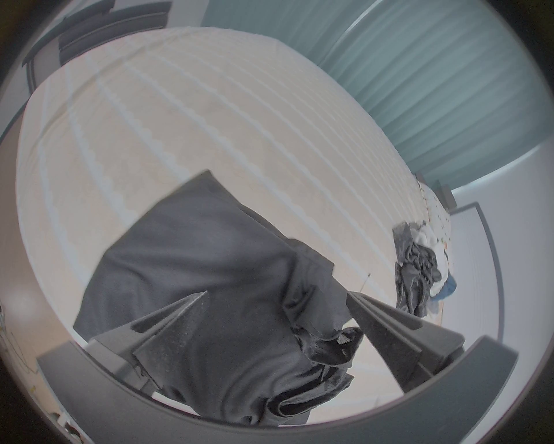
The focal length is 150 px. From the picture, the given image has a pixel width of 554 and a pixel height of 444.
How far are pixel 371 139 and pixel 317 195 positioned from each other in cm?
56.1

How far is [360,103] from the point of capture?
99.5cm

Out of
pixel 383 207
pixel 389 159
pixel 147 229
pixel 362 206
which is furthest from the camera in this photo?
pixel 389 159

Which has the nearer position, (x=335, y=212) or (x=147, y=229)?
(x=147, y=229)

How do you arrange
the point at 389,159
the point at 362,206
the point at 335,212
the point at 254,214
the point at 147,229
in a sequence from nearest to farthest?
the point at 147,229 → the point at 254,214 → the point at 335,212 → the point at 362,206 → the point at 389,159

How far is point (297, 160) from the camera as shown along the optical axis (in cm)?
24.8

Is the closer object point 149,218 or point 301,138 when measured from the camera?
point 149,218

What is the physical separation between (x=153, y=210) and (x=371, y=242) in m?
0.37

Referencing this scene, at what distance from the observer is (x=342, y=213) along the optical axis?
10.38 inches

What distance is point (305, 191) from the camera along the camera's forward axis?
234 millimetres

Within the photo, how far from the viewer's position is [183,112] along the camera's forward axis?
173 mm

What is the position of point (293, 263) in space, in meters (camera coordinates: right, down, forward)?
(0.020, 0.047, 0.166)

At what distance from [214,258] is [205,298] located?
47 mm

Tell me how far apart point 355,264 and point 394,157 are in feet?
2.83

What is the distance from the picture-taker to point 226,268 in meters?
0.13

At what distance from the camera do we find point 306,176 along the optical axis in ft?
0.81

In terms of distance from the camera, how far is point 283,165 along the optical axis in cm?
22.9

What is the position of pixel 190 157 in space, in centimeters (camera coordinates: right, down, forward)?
(-10.6, -8.0, 16.2)

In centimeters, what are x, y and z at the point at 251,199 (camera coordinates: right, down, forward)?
(-3.1, -2.9, 18.5)

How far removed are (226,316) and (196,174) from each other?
0.16 m

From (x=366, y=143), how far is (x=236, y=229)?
594mm

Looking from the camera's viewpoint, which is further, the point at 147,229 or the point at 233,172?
the point at 233,172

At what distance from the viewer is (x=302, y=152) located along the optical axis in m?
0.26
